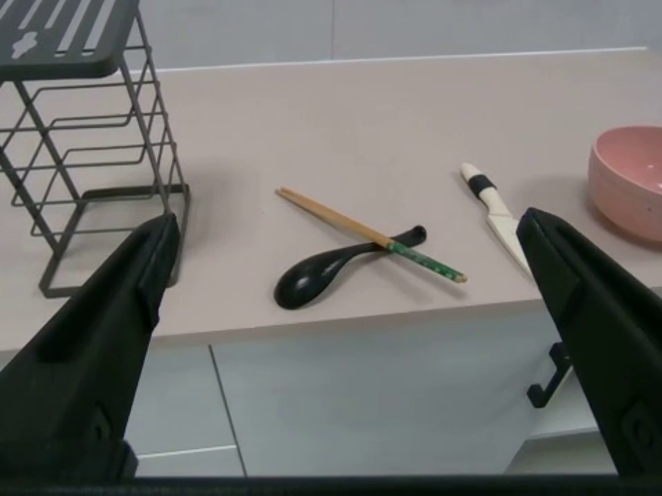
Checking: how far is the spoon near x=328, y=269 from the surface at x=661, y=97 in centimeters? Round it. 67 centimeters
Given 12 centimeters, is the surface at x=91, y=367 nearer the camera than that? Reply YES or NO. YES
How long would a straight line from the surface at x=436, y=247 to the surface at x=450, y=108 be in centimeters? Round it. 33 centimeters
What's the distance from my viewpoint to the surface at x=644, y=62 in centimeters? Round it. 84 centimeters
At what distance from the camera does the spoon near x=328, y=269 appear in centimeters? Round it. 37 centimeters
I'd like the distance from the camera to the surface at x=450, y=108. (in centimeters) Round it. 68 centimeters
